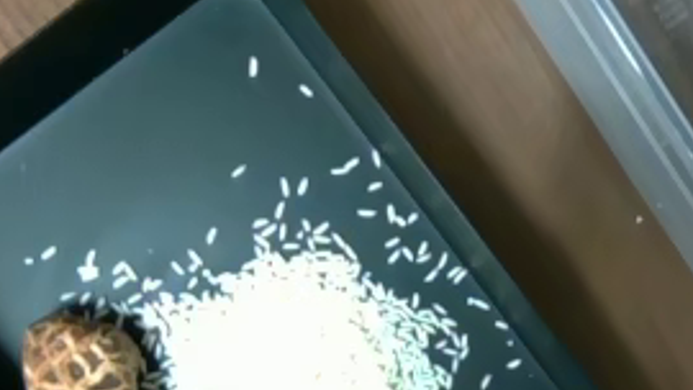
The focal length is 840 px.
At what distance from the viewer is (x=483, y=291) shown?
1.049 ft

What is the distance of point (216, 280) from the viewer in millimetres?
325

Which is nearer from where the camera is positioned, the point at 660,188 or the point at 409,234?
the point at 660,188

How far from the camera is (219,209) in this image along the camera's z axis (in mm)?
326

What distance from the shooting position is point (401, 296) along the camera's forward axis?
0.321 metres

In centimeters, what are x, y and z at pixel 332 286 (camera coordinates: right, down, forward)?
(-0.5, 3.5, 32.3)

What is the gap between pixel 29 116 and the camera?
0.329 m

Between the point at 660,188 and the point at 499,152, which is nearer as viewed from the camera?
the point at 660,188

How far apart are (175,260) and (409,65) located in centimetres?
11.6

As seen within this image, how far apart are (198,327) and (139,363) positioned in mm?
25

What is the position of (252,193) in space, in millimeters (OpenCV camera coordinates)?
(-35, 0, 325)

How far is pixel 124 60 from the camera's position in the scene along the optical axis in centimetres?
33.0

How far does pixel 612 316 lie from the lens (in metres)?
0.320

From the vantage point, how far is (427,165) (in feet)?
1.070

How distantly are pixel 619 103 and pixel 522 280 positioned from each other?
0.086 m

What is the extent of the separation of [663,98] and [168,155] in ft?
0.609

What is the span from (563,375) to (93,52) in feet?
0.700

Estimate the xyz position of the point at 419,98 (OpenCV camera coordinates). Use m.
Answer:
(0.029, -0.037, 0.326)

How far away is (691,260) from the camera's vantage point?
31.2 centimetres

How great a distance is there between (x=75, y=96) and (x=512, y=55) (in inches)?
6.53
